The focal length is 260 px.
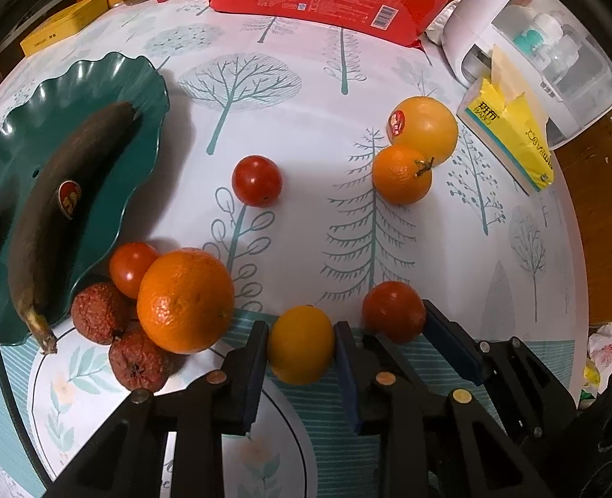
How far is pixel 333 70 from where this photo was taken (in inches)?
7.85

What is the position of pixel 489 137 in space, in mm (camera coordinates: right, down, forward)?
(205, -127, 214)

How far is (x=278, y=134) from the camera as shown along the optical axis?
0.162m

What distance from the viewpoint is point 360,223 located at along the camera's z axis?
0.513ft

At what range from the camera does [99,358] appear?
0.099 m

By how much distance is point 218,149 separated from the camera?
0.150 metres

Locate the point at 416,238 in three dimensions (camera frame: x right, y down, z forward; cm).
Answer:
(7.5, -0.8, 16.4)

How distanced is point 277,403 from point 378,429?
7.1cm

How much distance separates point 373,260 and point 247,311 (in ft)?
0.258

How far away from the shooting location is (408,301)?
0.118 meters

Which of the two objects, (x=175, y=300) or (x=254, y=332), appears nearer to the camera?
(x=175, y=300)

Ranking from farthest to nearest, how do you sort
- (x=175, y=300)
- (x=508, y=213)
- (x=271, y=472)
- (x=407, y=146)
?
(x=508, y=213), (x=407, y=146), (x=271, y=472), (x=175, y=300)

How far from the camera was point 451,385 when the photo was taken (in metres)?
0.141

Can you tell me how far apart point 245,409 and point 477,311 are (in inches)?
7.01

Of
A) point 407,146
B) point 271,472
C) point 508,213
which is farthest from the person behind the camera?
point 508,213

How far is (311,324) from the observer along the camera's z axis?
4.21 inches

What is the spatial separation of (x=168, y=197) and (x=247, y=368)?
10.8 cm

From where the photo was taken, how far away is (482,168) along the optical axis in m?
0.212

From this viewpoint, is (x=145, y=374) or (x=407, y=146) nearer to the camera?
(x=145, y=374)

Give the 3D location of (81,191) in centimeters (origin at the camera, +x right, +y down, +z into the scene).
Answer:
(-13.1, -3.7, 10.6)

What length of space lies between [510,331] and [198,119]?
0.303 m

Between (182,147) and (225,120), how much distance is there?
0.036 m
